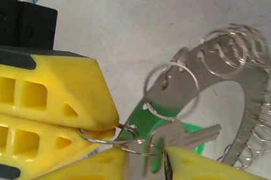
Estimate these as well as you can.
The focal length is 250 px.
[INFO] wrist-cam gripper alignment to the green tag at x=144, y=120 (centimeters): left by 0, up by 1
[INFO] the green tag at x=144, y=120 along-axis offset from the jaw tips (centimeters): 1
